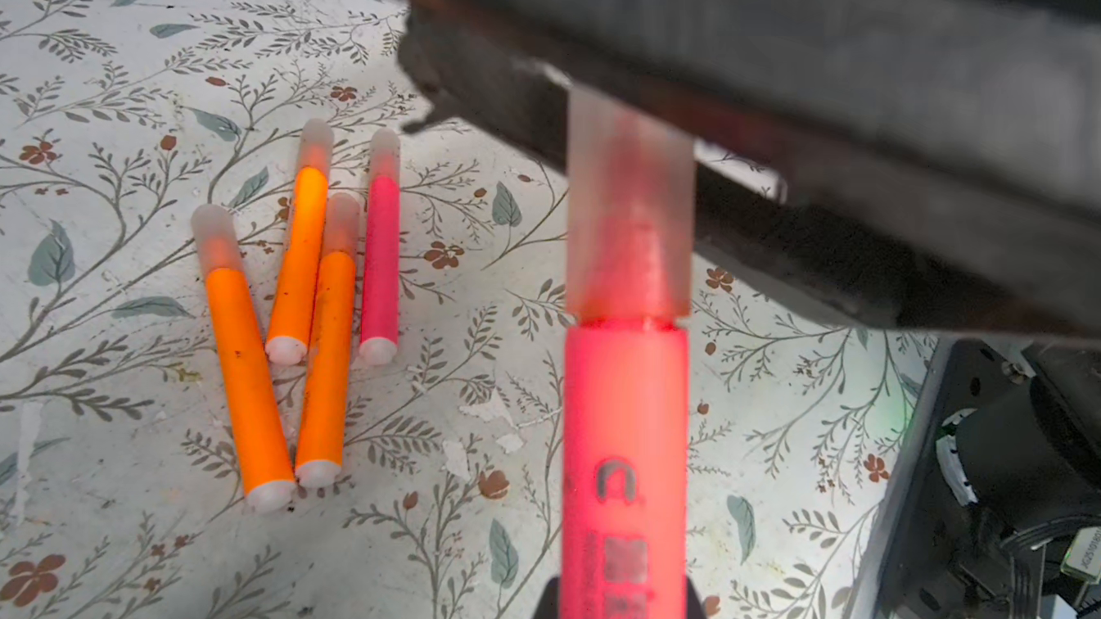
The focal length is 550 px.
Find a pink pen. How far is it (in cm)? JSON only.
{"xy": [633, 616], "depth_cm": 6.0}
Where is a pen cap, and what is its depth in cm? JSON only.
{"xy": [213, 218], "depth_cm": 24.5}
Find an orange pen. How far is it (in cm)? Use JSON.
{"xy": [245, 368], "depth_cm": 21.4}
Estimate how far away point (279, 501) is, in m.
0.198
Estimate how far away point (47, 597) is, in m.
0.171
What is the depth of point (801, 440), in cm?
29.3
